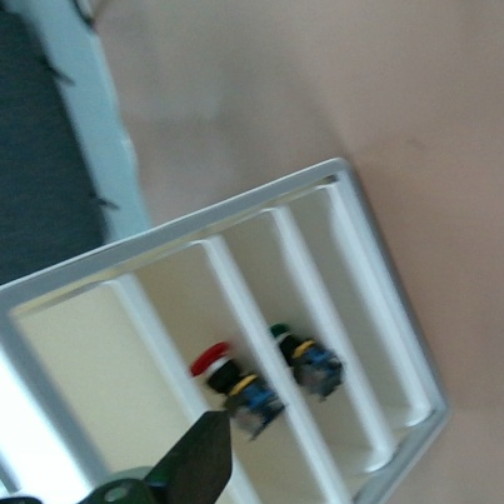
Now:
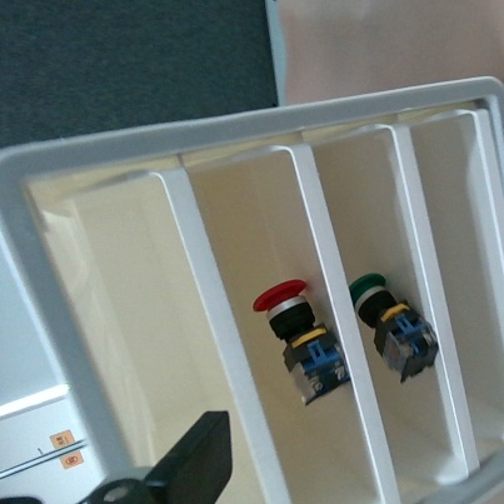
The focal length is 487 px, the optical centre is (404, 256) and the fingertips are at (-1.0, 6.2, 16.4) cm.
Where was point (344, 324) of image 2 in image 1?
[271, 365]
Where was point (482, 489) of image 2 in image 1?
[403, 465]
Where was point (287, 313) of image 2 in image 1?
[221, 370]
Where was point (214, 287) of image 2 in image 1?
[172, 357]
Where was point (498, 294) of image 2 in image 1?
[377, 315]
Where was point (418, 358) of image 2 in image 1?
[332, 377]
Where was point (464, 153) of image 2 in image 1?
[328, 216]
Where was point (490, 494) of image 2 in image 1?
[411, 466]
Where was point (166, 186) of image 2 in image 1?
[122, 288]
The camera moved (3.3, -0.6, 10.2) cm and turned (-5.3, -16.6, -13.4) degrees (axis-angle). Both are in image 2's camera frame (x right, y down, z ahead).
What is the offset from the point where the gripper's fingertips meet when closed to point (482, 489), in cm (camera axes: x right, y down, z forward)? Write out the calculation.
In image 1: (403, 465)
Lens distortion: small
Corrected for the turn = (403, 465) rotated by (5.3, 16.6, 13.4) degrees = (500, 429)
Disparity in y = 429 − 489 = -60 px
Pixels from centre = 429 − 256 = 173 px
Depth = (focal length × move down − pixels from centre × move ahead) ÷ disparity = (487 × (-0.6) − 173 × 10.2) ÷ (-60) = (-292.2 − 1764.6) ÷ (-60) = -2056.8 ÷ (-60) = 34.3 cm
Right of the camera = (x − centre x) × depth ÷ focal length = (482 − 404) × 34.3 ÷ 487 = 5.5 cm
Down from the camera = (y − centre y) × depth ÷ focal length = (489 − 256) × 34.3 ÷ 487 = 16.4 cm
Offset = (right, down, depth) − fingertips = (5.5, 16.4, 34.3) − (-1.0, 6.2, 16.4) = (6.5, 10.2, 17.9) cm
Between the fingers? no
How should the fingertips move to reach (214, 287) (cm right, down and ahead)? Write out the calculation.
In image 1: (172, 357)
Lens distortion: small
Corrected for the turn = (172, 357) rotated by (5.3, 16.6, 13.4) degrees = (318, 269)
Disparity in x = 318 − 214 = 104 px
Pixels from centre = 318 − 404 = -86 px
Depth = (focal length × move right − pixels from centre × move ahead) ÷ disparity = (487 × 3.3 − (-86) × 10.2) ÷ 104 = (1607.1 − (-877.2)) ÷ 104 = 2484.3 ÷ 104 = 23.9 cm
Right of the camera = (x − centre x) × depth ÷ focal length = (214 − 404) × 23.9 ÷ 487 = -9.3 cm
Down from the camera = (y − centre y) × depth ÷ focal length = (287 − 256) × 23.9 ÷ 487 = 1.5 cm
Offset = (right, down, depth) − fingertips = (-9.3, 1.5, 23.9) − (-1.0, 6.2, 16.4) = (-8.3, -4.7, 7.5) cm
Between the fingers? no
